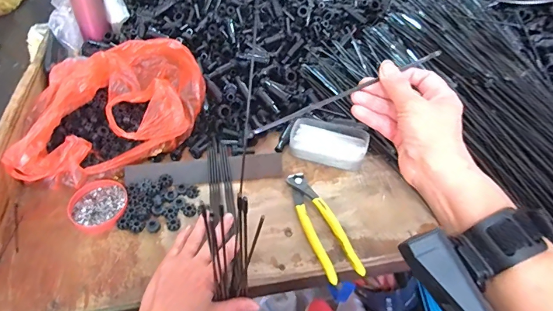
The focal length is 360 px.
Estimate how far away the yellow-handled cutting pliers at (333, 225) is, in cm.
48.6
